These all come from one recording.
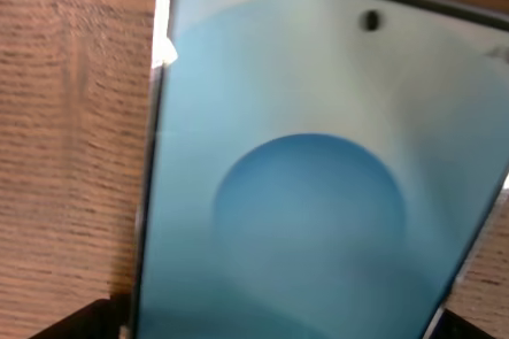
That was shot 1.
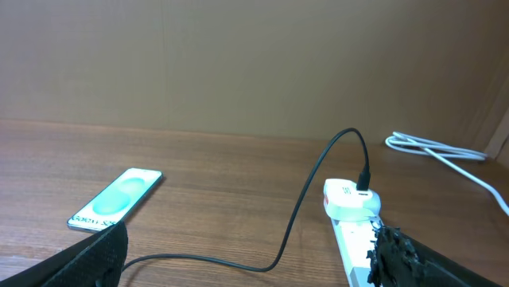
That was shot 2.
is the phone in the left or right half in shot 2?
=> Left.
